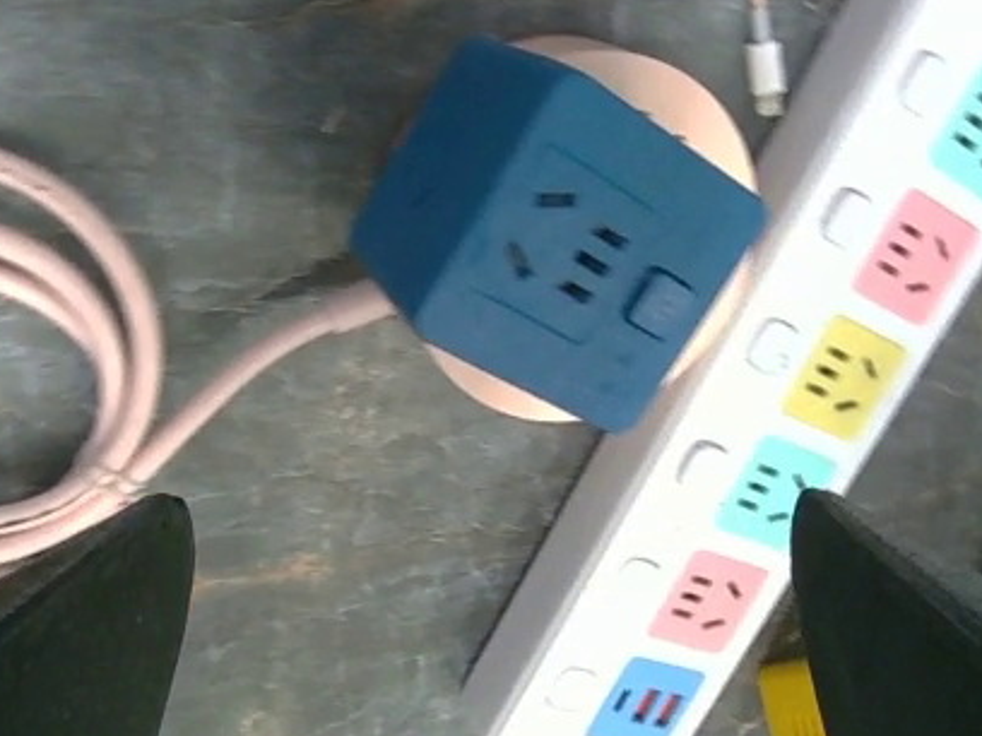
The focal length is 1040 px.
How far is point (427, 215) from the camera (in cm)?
20.8
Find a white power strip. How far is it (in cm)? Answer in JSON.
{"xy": [838, 282], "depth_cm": 30.4}
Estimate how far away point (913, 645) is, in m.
0.105
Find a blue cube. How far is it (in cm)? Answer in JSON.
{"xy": [557, 234], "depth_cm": 20.2}
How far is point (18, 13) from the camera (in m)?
0.231
